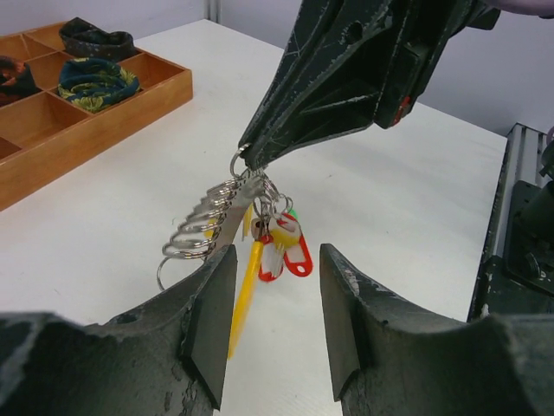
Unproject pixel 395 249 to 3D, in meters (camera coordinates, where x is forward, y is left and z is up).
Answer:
(0.380, -0.127, -0.047)

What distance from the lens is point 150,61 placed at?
20.68 inches

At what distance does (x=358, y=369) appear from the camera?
74mm

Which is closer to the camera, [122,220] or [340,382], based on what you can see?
[340,382]

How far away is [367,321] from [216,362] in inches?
2.08

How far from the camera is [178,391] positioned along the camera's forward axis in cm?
6.6

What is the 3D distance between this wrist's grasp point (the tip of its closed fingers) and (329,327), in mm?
44

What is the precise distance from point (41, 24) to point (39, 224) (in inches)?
15.51

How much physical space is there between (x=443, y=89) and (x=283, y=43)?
37.3 centimetres

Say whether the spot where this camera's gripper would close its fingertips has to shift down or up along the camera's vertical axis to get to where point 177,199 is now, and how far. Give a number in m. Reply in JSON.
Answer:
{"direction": "up", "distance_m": 0.028}

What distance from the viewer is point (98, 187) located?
382mm

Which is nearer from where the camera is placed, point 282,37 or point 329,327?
point 329,327

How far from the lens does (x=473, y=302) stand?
34.8 centimetres

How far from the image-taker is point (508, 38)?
1.873 feet

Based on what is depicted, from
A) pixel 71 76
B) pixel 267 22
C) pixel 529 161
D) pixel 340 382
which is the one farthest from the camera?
pixel 267 22

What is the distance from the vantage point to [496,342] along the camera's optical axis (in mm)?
32

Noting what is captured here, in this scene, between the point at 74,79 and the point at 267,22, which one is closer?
the point at 74,79

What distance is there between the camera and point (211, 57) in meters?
0.654

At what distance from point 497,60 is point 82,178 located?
2.261 feet

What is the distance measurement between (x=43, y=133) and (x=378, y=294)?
1.592 feet

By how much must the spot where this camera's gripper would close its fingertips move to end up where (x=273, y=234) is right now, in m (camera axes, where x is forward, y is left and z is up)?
(0.059, 0.003, 0.003)

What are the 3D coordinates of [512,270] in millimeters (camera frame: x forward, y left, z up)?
(368, -254, -70)

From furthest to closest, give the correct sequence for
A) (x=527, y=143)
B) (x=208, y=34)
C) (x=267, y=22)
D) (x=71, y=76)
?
(x=267, y=22) → (x=208, y=34) → (x=527, y=143) → (x=71, y=76)

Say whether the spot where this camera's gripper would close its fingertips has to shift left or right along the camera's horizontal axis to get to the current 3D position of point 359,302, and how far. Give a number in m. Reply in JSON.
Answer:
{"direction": "right", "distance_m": 0.021}

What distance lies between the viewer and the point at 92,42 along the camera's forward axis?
500 mm

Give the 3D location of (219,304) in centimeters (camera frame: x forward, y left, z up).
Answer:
(10.4, 1.9, -3.0)

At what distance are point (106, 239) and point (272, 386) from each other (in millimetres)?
213
